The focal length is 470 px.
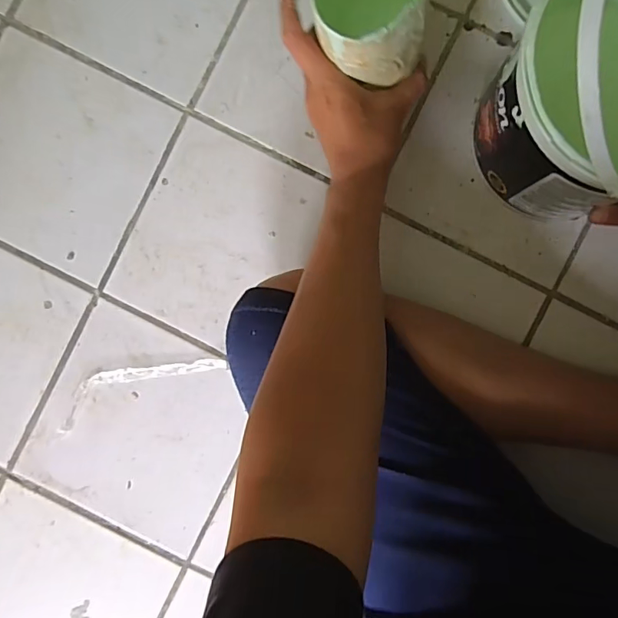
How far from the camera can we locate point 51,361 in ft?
1.797

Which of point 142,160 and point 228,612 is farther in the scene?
point 142,160

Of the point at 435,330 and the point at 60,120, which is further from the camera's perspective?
the point at 60,120

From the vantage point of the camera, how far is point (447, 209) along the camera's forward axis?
18.95 inches

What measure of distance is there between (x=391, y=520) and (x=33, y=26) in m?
0.613

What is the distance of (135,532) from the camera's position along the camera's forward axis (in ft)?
1.792

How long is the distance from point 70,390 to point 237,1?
1.479 feet

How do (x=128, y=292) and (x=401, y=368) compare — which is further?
(x=128, y=292)

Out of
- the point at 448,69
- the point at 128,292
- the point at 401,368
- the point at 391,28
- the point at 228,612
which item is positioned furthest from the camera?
the point at 128,292

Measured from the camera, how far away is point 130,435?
54.4 cm

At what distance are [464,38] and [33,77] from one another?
46.6cm

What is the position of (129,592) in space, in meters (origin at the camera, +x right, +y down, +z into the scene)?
(-0.186, 0.301, 0.551)

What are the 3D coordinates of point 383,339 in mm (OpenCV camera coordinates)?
(58, 23, 354)

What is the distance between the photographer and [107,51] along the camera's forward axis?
1.725 ft

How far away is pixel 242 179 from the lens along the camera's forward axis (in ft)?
1.675

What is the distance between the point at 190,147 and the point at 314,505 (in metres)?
0.395

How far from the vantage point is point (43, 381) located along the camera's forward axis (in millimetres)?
551

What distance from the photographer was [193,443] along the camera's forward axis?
536 mm

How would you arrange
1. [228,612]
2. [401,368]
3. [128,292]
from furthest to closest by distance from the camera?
[128,292] → [401,368] → [228,612]

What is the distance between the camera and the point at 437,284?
0.482 m

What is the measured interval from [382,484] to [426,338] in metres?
0.124

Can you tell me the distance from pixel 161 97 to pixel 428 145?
11.34 inches

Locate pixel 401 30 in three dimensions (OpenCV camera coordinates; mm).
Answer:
(69, -205, 333)
